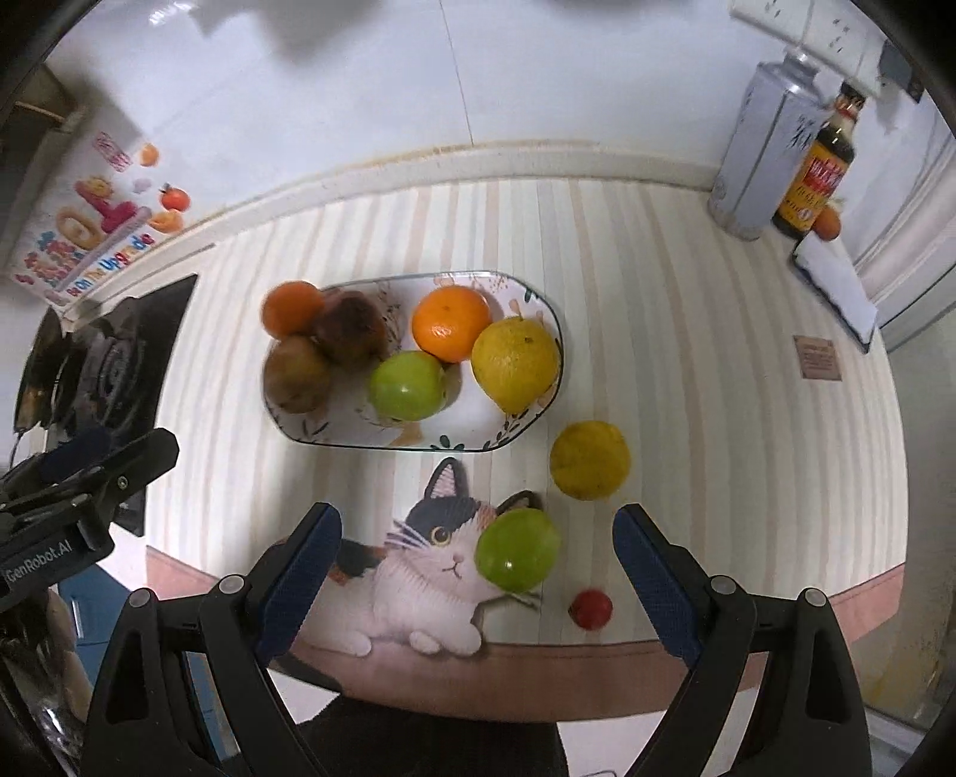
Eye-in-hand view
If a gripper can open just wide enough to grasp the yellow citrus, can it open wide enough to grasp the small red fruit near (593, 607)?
yes
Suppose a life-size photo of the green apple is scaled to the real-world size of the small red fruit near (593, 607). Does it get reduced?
yes
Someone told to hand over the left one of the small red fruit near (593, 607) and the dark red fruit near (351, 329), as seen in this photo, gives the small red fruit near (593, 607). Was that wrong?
yes
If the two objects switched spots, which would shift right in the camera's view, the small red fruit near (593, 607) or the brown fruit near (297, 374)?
the brown fruit
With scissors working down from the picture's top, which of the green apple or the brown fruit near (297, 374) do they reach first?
the brown fruit
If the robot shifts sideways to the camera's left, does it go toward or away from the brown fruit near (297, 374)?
toward
